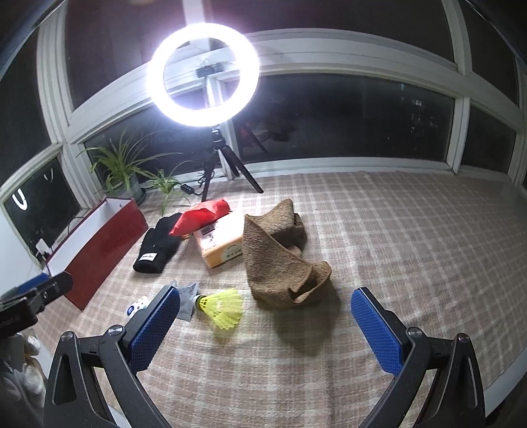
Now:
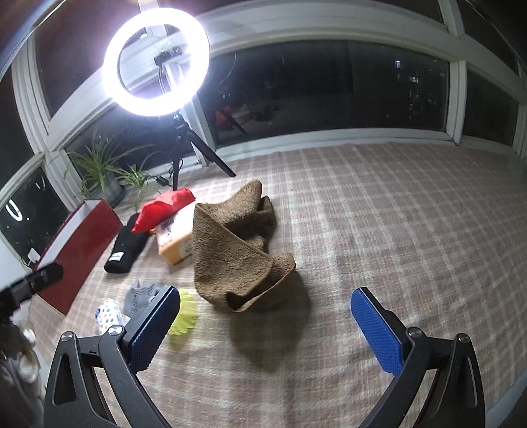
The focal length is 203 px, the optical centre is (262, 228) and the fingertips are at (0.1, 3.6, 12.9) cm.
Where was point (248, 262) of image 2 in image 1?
[292, 267]
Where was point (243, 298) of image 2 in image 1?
[296, 294]
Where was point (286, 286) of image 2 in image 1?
[324, 285]
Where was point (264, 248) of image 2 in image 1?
[301, 256]
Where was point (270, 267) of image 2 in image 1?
[310, 271]
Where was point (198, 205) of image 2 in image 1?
[247, 216]
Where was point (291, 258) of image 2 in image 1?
[327, 265]
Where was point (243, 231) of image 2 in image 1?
[283, 241]
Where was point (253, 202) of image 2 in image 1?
[290, 218]
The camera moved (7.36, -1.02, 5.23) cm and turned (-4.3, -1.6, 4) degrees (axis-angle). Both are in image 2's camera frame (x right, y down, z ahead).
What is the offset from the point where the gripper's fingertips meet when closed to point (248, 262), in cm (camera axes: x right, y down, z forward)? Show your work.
Match in image 1: (292, 267)
Lens distortion: small
With the camera's turn undone = (292, 267) rotated by (4.3, 1.6, -4) degrees = (300, 249)
Disparity in x = 300 - 248 = 52 px
Pixels from centre = 300 - 262 = 38 px
Depth = (focal length · move right - pixels from centre · move ahead) / disparity = (203 · 7.36 - 38 · 5.23) / 52 = (1494.08 - 198.74) / 52 = 1295.34 / 52 = 24.9 cm
Right of the camera = (x - centre x) · depth / focal length = (248 - 262) · 24.9 / 203 = -1.7 cm
Down from the camera = (y - centre y) · depth / focal length = (262 - 228) · 24.9 / 203 = 4.2 cm
Offset = (right, down, depth) - fingertips = (-1.7, 4.2, 24.9) - (0.1, 3.6, 12.9) = (-1.8, 0.6, 12.0) cm
If I closed now, would that point be between the fingertips? no
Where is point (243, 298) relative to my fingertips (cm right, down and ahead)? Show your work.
Match in image 1: (296, 294)
Lens distortion: small
With the camera's turn undone = (296, 294) rotated by (4.3, 1.6, -4) degrees = (305, 275)
Disparity in x = 305 - 243 = 62 px
Pixels from centre = 305 - 262 = 43 px
Depth = (focal length · move right - pixels from centre · move ahead) / disparity = (203 · 7.36 - 43 · 5.23) / 62 = (1494.08 - 224.89) / 62 = 1269.19 / 62 = 20.5 cm
Right of the camera ≈ -2.0 cm
Down from the camera ≈ 7.3 cm
Offset = (right, down, depth) - fingertips = (-2.0, 7.3, 20.5) - (0.1, 3.6, 12.9) = (-2.1, 3.7, 7.6) cm
If I closed now, would that point be between the fingertips? no
